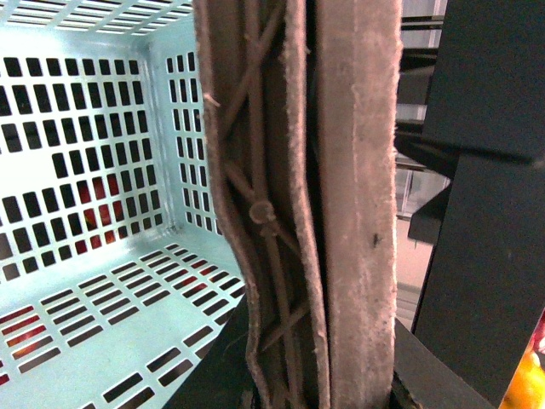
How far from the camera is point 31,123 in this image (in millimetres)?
273

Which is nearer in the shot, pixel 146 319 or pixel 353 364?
pixel 353 364

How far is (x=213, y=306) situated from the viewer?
0.287m

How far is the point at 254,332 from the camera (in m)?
0.071

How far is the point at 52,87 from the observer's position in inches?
10.78

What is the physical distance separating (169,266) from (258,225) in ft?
0.933

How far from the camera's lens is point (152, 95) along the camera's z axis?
0.337 meters

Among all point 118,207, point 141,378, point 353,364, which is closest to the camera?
point 353,364

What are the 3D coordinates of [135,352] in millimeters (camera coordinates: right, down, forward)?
(-99, 104, 246)

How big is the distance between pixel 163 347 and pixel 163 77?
24.2 centimetres

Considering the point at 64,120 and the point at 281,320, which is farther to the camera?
the point at 64,120

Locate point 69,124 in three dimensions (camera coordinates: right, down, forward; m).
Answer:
(-0.177, -0.074, 0.294)

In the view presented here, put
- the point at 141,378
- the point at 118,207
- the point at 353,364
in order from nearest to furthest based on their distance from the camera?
the point at 353,364 → the point at 141,378 → the point at 118,207

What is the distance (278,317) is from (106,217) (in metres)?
0.308

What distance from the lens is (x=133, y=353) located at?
24.6 cm

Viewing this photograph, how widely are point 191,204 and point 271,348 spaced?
31.0 centimetres

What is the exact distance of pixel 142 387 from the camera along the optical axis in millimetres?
221

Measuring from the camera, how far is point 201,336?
25.8 centimetres

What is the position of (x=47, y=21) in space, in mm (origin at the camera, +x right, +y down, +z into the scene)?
(-161, -135, 242)

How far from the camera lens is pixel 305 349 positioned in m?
0.072

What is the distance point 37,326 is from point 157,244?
0.131 metres

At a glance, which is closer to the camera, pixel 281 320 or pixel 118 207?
pixel 281 320

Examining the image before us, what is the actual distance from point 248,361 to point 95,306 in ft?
0.876
